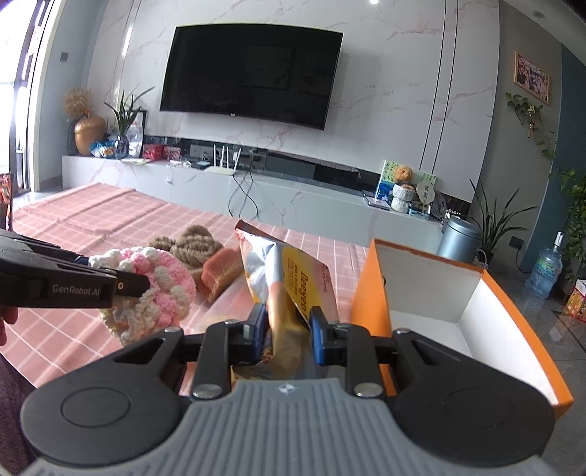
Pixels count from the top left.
Between the surface at (264, 282) and the surface at (243, 402), what's the distance? A rough figure will do.
9 centimetres.
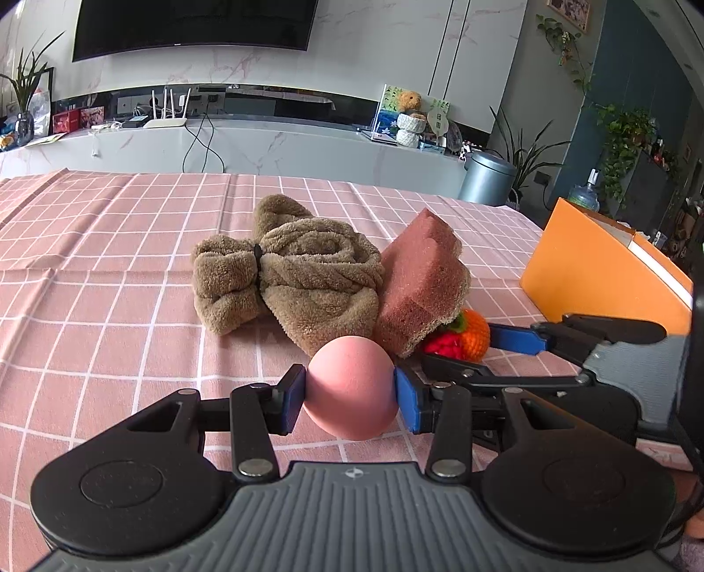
Between the surface at (481, 122) and the surface at (502, 411), what's the distance? A rough figure will do.
201 centimetres.
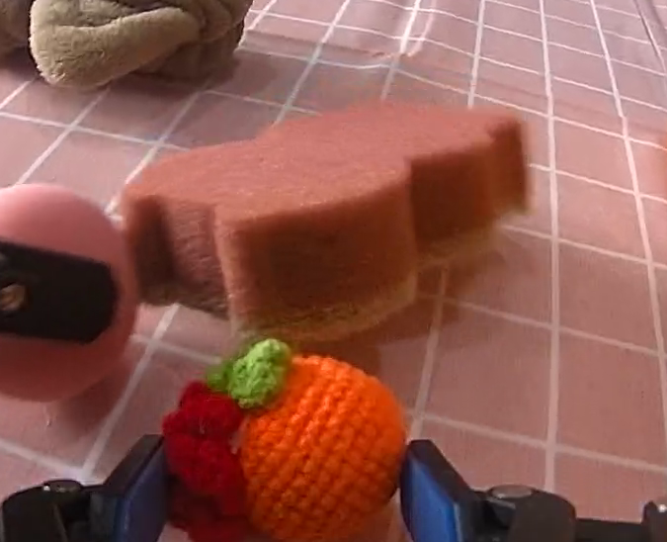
Between the surface at (327, 378) and the surface at (163, 211), what's the distance? A rough figure will do.
6 centimetres.
